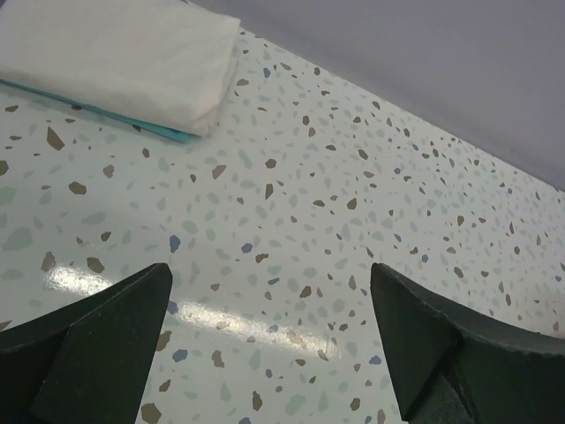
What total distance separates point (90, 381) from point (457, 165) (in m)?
0.71

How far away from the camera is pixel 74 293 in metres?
0.35

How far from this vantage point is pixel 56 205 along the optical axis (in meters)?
0.37

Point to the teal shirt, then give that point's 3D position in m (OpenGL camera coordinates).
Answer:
(174, 132), at (-0.147, 0.105, -0.442)

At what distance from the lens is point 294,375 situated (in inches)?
15.76

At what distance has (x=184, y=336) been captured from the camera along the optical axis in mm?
371

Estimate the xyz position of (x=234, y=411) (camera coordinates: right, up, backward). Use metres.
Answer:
(-0.057, -0.208, -0.362)

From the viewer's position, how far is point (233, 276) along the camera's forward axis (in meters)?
0.42

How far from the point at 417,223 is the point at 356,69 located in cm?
30.9

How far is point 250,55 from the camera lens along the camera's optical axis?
1.858ft

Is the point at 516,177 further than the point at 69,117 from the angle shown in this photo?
Yes

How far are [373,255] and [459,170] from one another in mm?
300

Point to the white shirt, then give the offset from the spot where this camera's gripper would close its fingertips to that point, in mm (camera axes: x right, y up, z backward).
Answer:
(116,53), offset (-199, 218, -261)

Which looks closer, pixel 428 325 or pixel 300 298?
pixel 428 325

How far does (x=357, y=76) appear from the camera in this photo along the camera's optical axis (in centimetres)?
65.0

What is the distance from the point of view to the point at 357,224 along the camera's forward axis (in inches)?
20.48

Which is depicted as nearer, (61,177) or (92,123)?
(61,177)

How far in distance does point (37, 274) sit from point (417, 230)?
51.6 cm

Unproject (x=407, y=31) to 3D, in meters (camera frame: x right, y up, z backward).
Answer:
(0.200, 0.308, -0.572)
